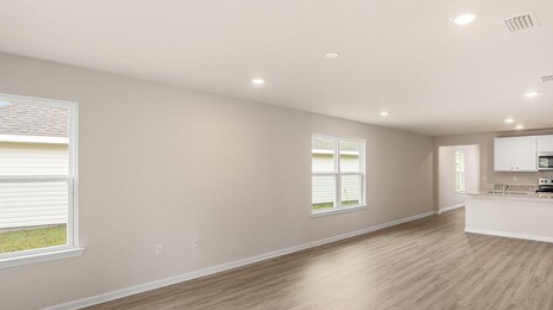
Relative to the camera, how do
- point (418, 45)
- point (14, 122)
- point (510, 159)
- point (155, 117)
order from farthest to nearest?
point (510, 159) > point (155, 117) > point (14, 122) > point (418, 45)

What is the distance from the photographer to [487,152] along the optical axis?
9.09m

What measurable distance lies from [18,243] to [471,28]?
14.7 feet

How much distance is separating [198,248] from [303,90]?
2.58 m

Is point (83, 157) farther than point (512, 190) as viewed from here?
No

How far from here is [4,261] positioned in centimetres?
329

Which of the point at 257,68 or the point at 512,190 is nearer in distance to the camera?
the point at 257,68

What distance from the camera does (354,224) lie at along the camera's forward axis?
719cm

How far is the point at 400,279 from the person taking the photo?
4287mm

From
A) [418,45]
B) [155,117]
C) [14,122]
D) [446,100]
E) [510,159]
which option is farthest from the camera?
[510,159]

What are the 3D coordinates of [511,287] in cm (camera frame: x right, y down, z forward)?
(284, 160, 388)

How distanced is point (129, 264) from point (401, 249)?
4.36 metres

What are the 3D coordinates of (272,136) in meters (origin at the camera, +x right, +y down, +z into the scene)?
(-0.04, -0.29, 5.68)

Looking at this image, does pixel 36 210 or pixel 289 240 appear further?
pixel 289 240

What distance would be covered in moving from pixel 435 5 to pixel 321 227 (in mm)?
4825

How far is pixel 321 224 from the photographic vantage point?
6.46 meters

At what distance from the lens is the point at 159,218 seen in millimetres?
4343

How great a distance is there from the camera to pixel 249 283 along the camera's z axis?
432 cm

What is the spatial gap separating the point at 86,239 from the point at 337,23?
3.32m

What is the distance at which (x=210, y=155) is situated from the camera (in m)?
4.88

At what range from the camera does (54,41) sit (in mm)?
3121

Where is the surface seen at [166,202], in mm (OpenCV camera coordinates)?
(-1369, 601, 4410)

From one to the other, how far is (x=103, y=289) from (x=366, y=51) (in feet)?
12.2
